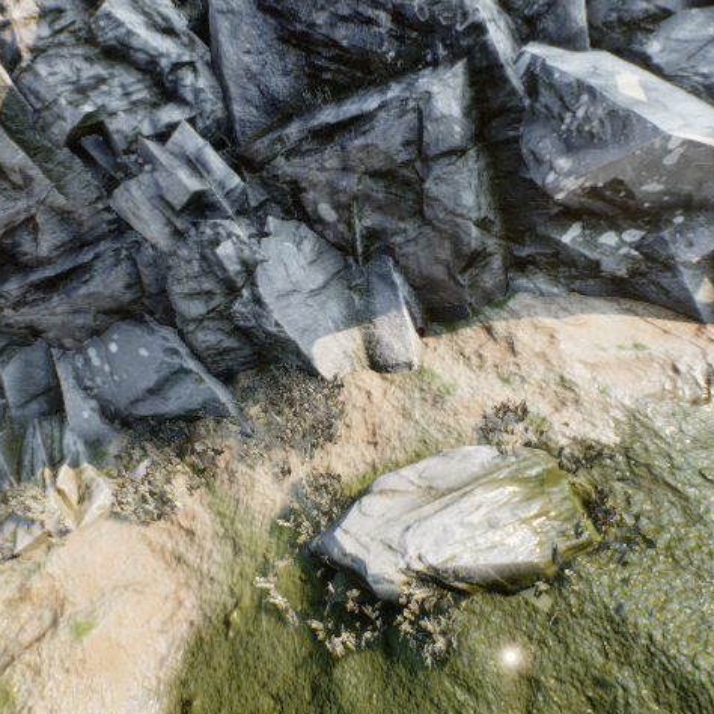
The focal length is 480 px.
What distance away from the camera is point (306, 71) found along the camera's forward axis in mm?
8716

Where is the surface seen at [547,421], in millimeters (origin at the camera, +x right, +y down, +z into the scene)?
(3265, 1053, 8466)

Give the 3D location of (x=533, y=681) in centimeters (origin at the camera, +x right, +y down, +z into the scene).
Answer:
(216, 393, 634)

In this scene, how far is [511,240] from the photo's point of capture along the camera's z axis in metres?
10.2

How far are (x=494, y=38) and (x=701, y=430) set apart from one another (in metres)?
7.62

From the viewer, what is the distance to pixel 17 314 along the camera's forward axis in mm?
9288

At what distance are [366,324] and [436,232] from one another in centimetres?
224

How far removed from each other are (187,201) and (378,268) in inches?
151

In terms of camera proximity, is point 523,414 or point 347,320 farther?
point 347,320

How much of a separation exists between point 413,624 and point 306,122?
823 cm

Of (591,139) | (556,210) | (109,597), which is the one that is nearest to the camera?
(109,597)

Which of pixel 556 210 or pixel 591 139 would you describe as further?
pixel 556 210

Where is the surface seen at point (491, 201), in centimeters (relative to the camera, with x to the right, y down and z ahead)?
(269, -314, 940)

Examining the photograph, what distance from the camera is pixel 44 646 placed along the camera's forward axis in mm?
7318

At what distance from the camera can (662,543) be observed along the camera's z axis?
7102 millimetres

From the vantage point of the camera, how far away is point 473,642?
6.63 metres

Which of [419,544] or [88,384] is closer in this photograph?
[419,544]

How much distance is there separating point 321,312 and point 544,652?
626 cm

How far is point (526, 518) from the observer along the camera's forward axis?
7.27m

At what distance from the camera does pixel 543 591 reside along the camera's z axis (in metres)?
6.84

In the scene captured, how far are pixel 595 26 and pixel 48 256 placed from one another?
11928 mm

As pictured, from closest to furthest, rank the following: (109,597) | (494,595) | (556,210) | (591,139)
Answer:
(494,595) < (109,597) < (591,139) < (556,210)

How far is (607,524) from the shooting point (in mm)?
7346
